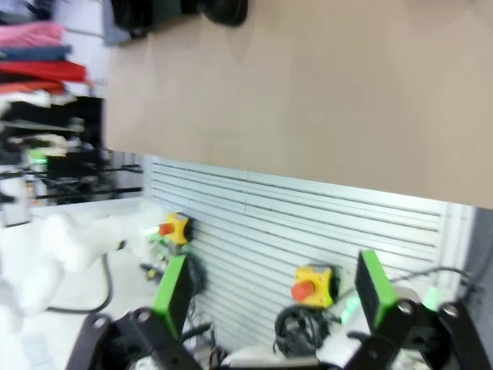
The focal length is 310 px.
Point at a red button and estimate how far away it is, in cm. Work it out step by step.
Position in the image: (301, 289)
Edges: (291, 294), (314, 286)
Apparent span = sqrt((314 - 291)^2 + (294 - 286)^2) = 24 px
Real span ≈ 4.9 cm
Distance = focal length * real span / apparent span = 310 * 4.9 / 24 = 63.3 cm
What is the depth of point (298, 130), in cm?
52.9
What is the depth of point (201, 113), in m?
0.68
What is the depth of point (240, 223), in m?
0.82
